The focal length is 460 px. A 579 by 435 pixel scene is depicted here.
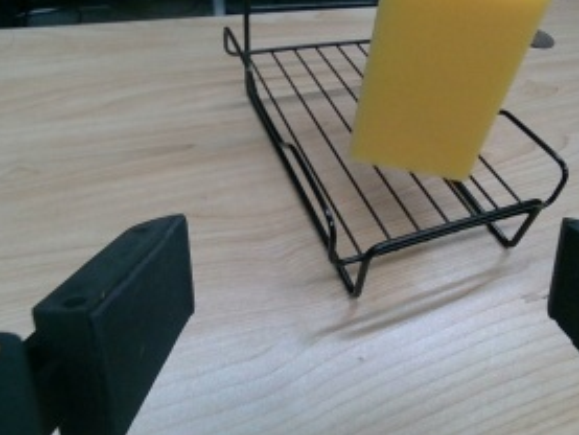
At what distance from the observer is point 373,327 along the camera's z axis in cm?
22.9

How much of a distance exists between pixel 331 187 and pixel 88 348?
0.235 m

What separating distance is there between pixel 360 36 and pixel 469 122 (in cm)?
24.2

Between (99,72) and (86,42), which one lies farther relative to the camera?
(86,42)

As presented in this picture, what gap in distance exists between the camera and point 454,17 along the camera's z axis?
0.614 feet

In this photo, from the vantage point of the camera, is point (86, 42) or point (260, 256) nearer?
point (260, 256)

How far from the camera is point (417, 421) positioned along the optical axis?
7.86 inches

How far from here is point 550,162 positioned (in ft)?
1.061

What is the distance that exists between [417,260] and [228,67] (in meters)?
0.223

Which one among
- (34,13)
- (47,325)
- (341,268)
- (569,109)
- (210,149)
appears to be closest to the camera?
(47,325)

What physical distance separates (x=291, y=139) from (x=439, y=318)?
0.521 ft

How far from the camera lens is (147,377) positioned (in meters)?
0.081

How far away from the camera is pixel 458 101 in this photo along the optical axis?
0.702ft

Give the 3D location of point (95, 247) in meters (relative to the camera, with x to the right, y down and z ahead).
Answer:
(-0.103, 0.016, 0.251)

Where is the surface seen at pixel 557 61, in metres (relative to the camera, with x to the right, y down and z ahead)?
(0.266, -0.155, 0.426)

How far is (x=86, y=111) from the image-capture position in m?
0.324

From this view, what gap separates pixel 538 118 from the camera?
0.360 metres

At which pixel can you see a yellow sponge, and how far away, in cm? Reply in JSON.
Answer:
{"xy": [448, 63], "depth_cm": 20.2}

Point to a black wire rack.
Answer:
(402, 212)
